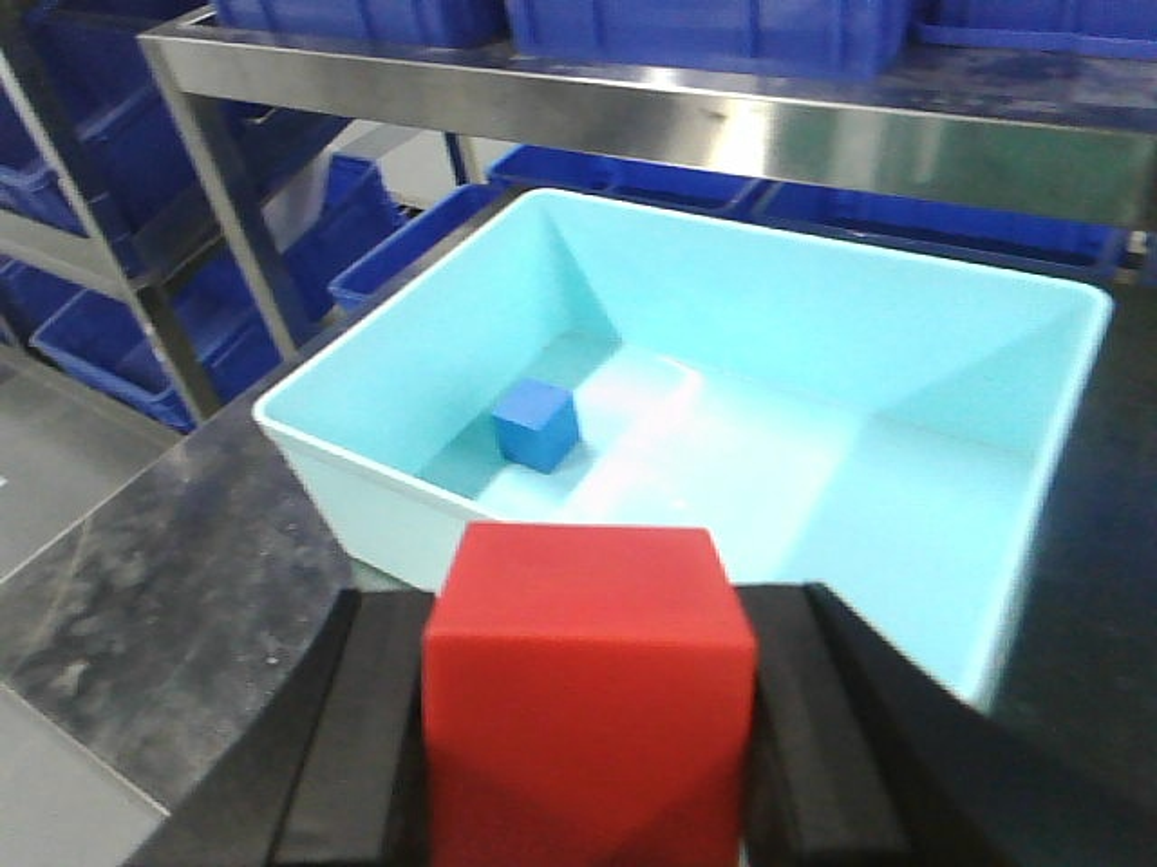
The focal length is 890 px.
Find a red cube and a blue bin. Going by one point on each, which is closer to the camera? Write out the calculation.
Red cube: at (588, 681), depth ≈ 9.0 cm
Blue bin: at (772, 37), depth ≈ 65.1 cm
Compare the depths: 9.0 < 65.1
Answer: red cube
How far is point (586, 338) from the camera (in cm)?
58.6
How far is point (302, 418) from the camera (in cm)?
43.8
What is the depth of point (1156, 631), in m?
0.384
